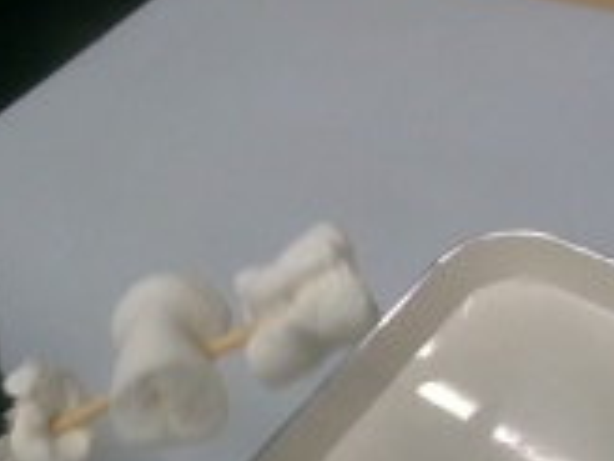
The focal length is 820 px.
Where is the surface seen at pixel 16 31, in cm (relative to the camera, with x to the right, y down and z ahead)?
(-28.8, -19.7, 80.4)

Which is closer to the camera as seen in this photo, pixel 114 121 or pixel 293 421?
pixel 293 421

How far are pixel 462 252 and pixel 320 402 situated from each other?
0.234 feet

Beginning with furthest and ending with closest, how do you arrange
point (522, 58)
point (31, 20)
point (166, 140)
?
point (31, 20) > point (166, 140) > point (522, 58)

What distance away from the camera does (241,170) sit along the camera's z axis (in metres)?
0.379

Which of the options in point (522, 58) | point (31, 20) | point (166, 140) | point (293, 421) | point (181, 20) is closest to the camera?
point (293, 421)

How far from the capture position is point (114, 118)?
0.445m

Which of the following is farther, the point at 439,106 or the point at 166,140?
the point at 166,140

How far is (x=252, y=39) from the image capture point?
459 mm

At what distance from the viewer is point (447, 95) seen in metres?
0.369

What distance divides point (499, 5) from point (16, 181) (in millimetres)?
267

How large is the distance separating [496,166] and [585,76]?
63 mm

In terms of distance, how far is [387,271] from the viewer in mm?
308

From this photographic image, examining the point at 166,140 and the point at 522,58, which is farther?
the point at 166,140

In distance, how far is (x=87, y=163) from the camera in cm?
42.3

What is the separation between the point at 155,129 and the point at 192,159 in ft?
0.138

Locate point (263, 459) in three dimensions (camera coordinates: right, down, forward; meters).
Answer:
(-0.013, 0.069, 0.247)

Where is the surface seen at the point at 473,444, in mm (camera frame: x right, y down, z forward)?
(50, 65, 247)

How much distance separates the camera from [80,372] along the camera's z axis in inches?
12.64

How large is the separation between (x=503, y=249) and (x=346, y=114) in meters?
0.130

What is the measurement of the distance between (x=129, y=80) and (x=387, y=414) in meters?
0.282

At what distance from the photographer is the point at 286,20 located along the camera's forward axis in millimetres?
460

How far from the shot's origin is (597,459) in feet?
0.762
